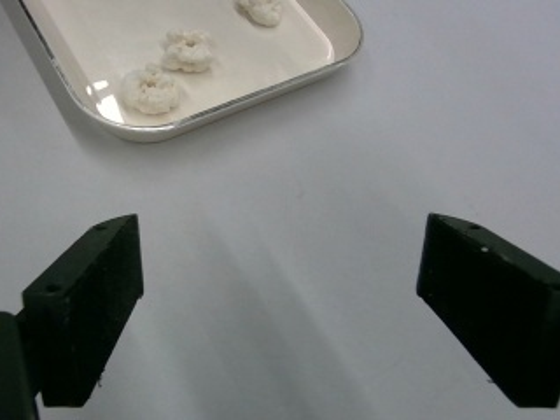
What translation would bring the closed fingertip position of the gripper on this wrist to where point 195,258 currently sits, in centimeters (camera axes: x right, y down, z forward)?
(-3.1, 1.2, 3.1)

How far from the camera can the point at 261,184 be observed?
0.166 metres

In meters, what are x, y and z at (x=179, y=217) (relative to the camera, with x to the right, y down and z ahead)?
(-0.040, 0.003, 0.148)

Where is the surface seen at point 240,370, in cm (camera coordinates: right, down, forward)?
(-1.4, 5.6, 13.1)

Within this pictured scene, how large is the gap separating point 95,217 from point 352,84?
0.148 meters

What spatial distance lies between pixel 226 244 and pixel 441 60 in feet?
0.603

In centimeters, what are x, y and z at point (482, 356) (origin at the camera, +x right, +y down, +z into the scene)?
(4.2, 3.1, 8.3)

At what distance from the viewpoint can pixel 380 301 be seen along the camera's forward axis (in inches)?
6.26

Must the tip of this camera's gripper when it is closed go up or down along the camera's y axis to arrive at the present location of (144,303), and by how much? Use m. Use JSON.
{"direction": "down", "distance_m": 0.027}

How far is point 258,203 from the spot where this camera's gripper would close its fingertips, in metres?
0.051

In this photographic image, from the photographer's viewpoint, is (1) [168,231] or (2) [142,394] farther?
(1) [168,231]

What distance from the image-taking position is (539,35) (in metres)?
0.286

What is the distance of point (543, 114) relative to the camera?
24.6cm

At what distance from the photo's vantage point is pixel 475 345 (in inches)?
3.34

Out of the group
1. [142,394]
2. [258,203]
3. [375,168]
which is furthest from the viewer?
[375,168]

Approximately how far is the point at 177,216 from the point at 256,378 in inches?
2.64

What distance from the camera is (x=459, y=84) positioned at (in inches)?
9.29

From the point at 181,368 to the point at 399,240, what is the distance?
0.351 ft

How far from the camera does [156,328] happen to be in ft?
0.422

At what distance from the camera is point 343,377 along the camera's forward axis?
141mm

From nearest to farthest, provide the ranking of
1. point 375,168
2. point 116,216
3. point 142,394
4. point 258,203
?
point 142,394 → point 116,216 → point 258,203 → point 375,168

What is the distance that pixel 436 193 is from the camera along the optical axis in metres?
0.194

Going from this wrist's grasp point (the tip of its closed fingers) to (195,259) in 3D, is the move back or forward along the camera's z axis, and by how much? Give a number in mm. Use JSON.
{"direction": "forward", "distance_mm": 30}

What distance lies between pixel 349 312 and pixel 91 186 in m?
0.113

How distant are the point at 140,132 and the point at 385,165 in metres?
0.117

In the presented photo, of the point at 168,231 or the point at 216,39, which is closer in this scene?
the point at 168,231
